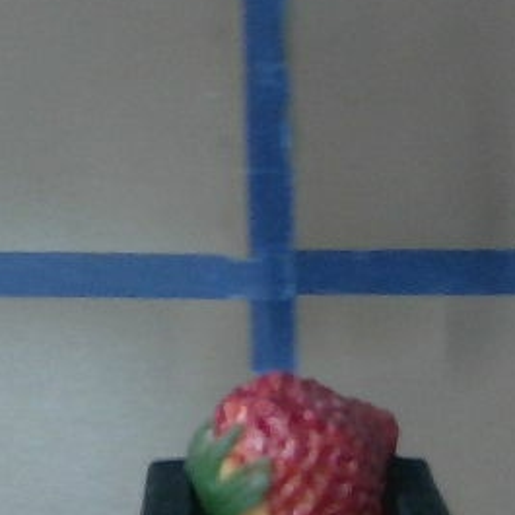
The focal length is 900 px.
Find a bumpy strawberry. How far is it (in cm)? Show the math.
Location: (286, 465)
Edge pixels: (188, 465), (383, 499)
Size in the image = √((383 − 188)² + (499 − 465)²) = 198 px
Actual size ≈ 3.0 cm
Distance from the camera = focal length × actual size / size in the image = 900 × 3.0 / 198 = 13.6 cm
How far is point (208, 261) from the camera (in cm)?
19.2
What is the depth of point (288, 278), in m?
0.191
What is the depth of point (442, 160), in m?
0.186
